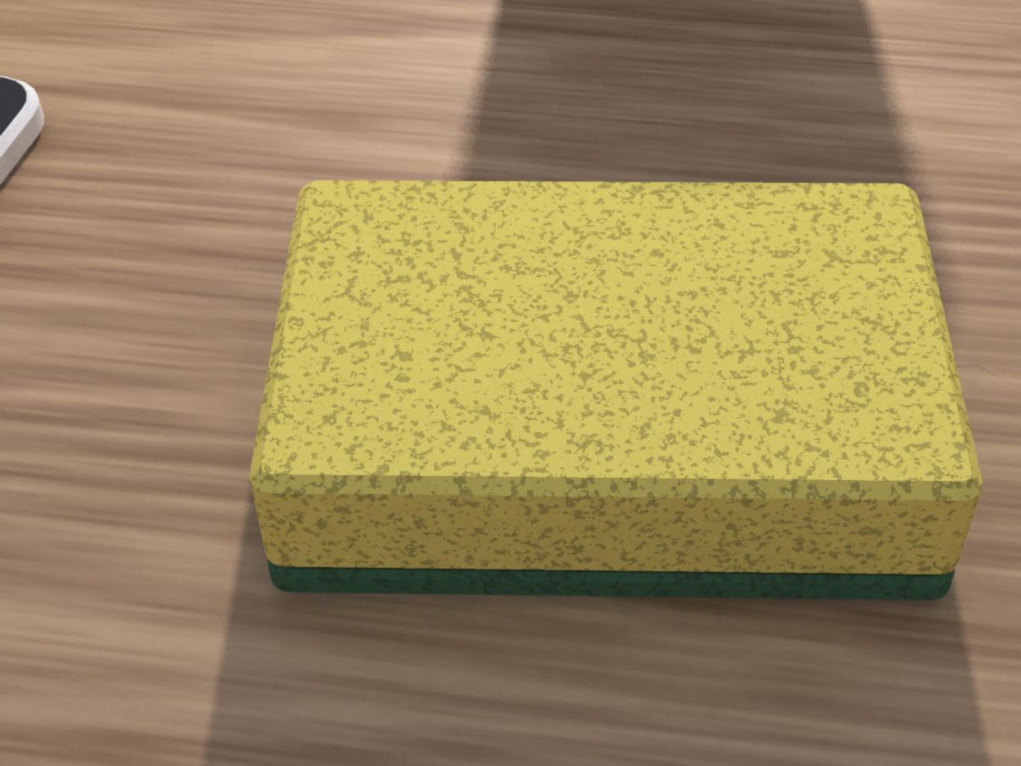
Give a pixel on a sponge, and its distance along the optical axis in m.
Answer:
(613, 393), 0.244 m

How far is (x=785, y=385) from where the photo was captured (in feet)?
0.80

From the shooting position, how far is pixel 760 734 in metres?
0.24

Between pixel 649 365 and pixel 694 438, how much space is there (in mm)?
16

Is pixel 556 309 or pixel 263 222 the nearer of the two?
pixel 556 309

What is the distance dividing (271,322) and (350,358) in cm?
5.0

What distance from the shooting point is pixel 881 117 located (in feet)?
1.10

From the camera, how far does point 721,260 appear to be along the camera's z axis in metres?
0.26

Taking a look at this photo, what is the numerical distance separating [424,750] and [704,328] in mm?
79

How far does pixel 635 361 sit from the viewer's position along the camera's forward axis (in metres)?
0.25

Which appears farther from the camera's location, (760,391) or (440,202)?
(440,202)

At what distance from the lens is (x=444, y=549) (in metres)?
0.24

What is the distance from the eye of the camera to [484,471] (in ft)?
0.77

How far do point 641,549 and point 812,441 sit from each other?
0.100 feet

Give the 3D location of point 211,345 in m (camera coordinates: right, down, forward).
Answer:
(-0.055, -0.007, 0.292)

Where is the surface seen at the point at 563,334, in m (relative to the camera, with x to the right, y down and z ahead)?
(0.009, -0.008, 0.253)

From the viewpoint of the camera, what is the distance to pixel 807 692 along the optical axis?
241mm
